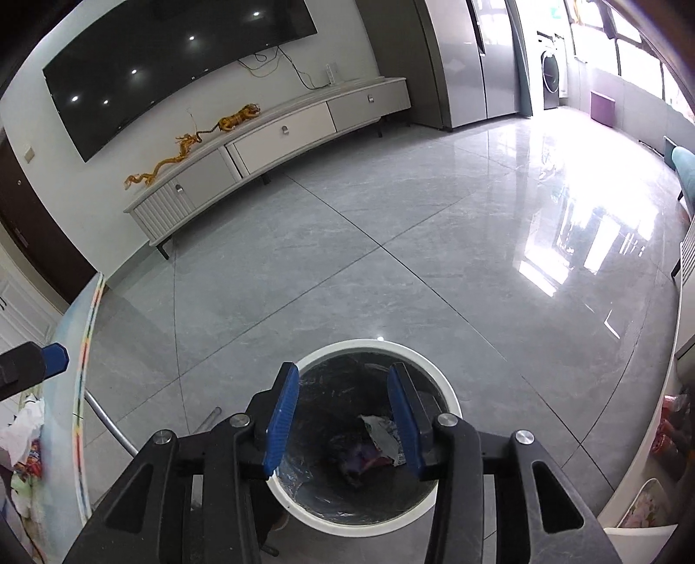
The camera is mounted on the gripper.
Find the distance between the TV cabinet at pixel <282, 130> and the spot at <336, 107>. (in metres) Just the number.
0.349
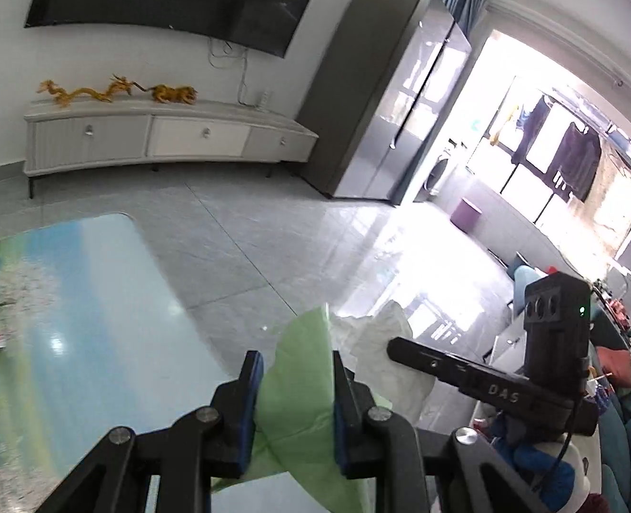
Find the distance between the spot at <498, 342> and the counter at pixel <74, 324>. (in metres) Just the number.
1.584
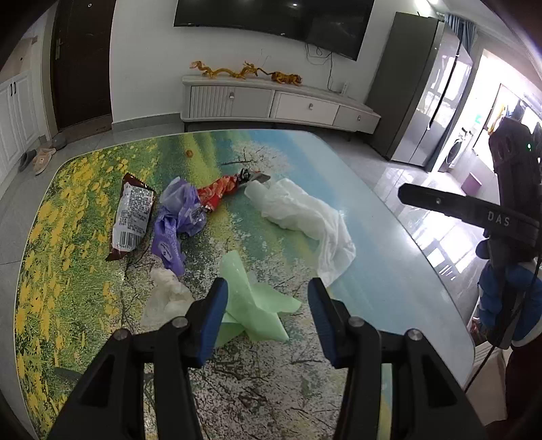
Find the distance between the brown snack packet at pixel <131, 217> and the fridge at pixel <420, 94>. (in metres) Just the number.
2.198
